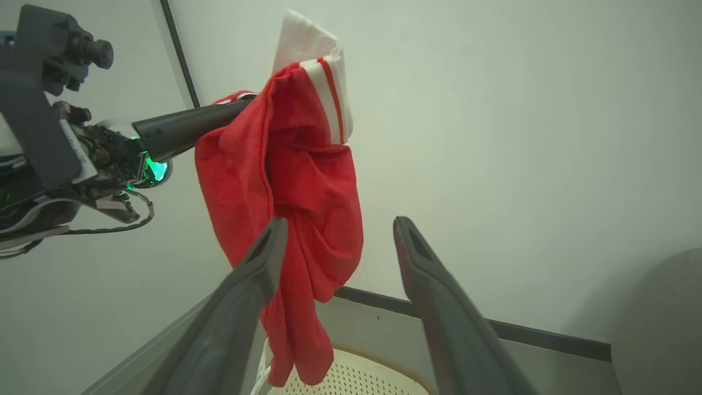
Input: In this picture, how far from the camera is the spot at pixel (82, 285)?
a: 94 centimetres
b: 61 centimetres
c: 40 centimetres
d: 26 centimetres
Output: b: 61 centimetres
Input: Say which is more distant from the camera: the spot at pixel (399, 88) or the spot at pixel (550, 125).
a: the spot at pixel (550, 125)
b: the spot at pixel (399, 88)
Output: b: the spot at pixel (399, 88)
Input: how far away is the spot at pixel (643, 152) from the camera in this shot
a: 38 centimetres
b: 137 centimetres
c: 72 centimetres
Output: a: 38 centimetres
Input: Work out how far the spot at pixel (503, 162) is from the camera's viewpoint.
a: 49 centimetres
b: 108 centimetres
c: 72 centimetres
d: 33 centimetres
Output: a: 49 centimetres
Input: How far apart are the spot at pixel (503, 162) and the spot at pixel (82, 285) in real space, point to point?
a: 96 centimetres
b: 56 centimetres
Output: a: 96 centimetres
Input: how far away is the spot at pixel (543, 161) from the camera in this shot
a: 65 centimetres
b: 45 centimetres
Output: b: 45 centimetres
